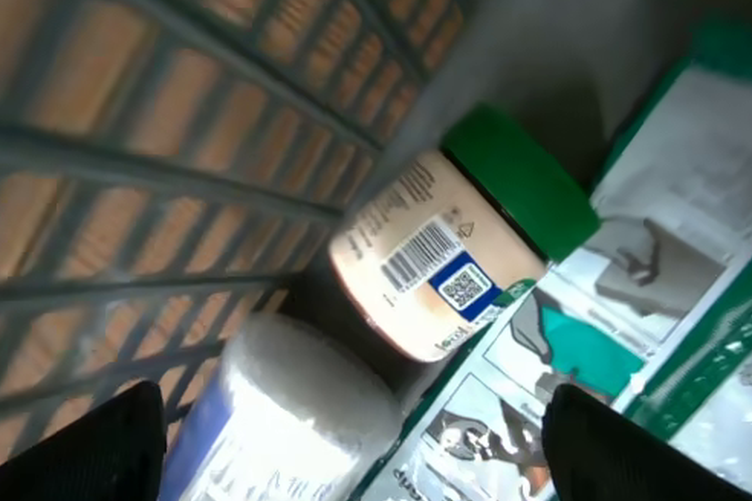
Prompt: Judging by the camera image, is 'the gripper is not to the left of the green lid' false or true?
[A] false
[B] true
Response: A

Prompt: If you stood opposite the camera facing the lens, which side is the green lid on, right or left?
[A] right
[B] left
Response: B

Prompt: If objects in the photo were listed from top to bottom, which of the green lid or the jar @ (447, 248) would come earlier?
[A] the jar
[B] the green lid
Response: B

